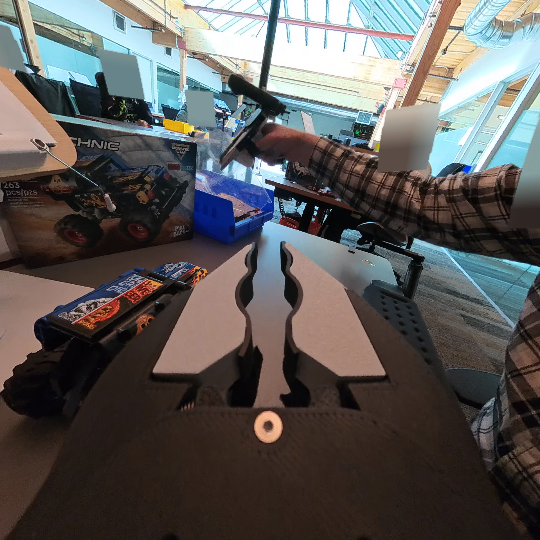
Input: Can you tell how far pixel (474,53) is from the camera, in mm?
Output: About 4279 millimetres.
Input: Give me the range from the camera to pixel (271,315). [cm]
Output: About 34.2 centimetres.
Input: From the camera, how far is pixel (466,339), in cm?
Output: About 163.6 centimetres.
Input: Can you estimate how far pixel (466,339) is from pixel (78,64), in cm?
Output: About 788.5 centimetres.
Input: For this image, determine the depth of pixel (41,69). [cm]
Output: About 431.4 centimetres.
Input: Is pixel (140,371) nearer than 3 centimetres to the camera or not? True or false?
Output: False.
